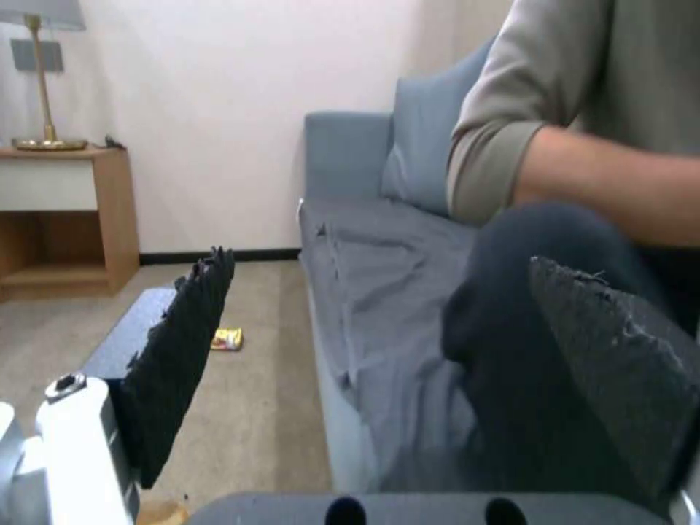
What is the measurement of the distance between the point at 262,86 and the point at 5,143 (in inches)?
44.67

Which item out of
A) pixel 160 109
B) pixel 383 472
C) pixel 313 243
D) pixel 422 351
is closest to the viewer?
pixel 383 472

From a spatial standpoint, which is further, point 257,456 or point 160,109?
point 160,109

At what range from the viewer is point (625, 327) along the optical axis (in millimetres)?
83

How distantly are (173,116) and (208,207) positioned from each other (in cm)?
35.4

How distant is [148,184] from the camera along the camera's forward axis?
172.4 centimetres

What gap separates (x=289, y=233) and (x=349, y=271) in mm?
1165

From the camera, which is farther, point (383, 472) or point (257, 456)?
point (257, 456)

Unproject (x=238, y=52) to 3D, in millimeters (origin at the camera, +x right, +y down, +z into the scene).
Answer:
(-534, -751, 1675)

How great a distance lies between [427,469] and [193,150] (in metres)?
1.687

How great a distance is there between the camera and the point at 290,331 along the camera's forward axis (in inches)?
51.81

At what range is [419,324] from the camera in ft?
1.984

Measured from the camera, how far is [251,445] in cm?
85.8

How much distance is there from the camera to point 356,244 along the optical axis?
958 millimetres

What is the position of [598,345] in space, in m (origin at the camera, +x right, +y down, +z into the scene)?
(0.063, 0.016, 0.090)

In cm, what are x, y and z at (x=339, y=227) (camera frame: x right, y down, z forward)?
(-3.3, -8.1, 103.5)

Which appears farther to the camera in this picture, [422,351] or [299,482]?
[299,482]

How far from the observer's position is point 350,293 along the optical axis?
0.691 meters

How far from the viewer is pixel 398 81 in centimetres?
166.5

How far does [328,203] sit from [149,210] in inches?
36.81

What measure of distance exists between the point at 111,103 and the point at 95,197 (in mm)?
450

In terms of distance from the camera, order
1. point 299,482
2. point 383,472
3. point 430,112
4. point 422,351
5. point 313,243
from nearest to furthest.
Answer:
point 383,472 < point 422,351 < point 299,482 < point 313,243 < point 430,112

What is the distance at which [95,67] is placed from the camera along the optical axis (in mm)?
1593
